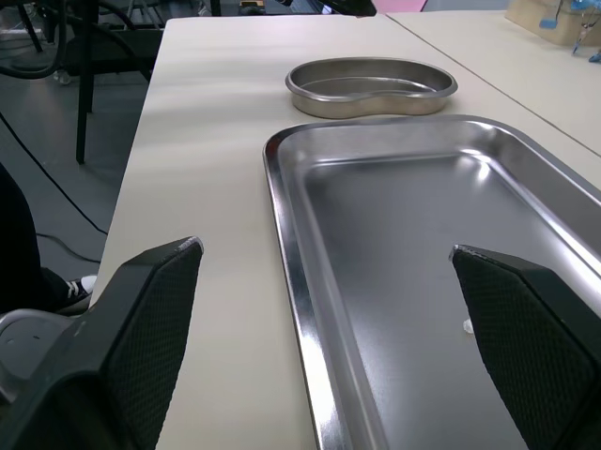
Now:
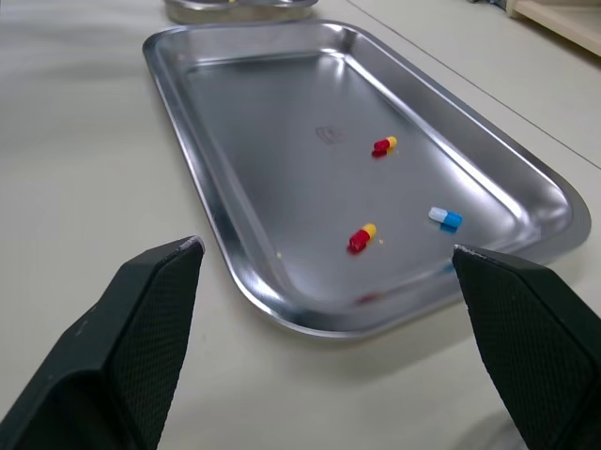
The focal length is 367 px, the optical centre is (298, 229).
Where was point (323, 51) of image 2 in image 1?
[463, 151]
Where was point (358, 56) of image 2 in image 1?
[507, 160]
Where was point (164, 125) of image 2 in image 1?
[273, 246]
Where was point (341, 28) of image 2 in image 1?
[490, 127]
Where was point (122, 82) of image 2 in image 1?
[236, 185]
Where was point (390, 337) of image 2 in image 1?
out of view
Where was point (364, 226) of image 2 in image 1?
out of view
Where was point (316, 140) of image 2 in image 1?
[456, 285]
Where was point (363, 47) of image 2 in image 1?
[516, 151]
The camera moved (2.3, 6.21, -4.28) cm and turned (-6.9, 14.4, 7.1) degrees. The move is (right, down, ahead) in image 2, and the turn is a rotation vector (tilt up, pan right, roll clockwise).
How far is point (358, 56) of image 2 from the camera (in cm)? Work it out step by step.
Same point in image 1: (507, 160)
Lens distortion: small
With the camera's turn undone = (507, 160) rotated by (6.9, -14.4, -7.1) degrees = (391, 104)
Parallax in y = 104 - 56 = 48 px
Pixels from centre = 104 - 229 = -125 px
Depth = (focal length × move down - pixels from centre × move ahead) / parallax = (367 × 6.21 - (-125) × (-4.28)) / 48 = (2279.07 - 535) / 48 = 1744.07 / 48 = 36.3 cm
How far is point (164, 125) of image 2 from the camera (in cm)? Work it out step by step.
Same point in image 1: (273, 246)
Lens distortion: small
With the camera's turn undone = (273, 246) rotated by (6.9, -14.4, -7.1) degrees = (176, 210)
Parallax in y = 210 - 125 = 85 px
Pixels from centre = 210 - 229 = -19 px
Depth = (focal length × move down - pixels from centre × move ahead) / parallax = (367 × 6.21 - (-19) × (-4.28)) / 85 = (2279.07 - 81.32) / 85 = 2197.75 / 85 = 25.9 cm
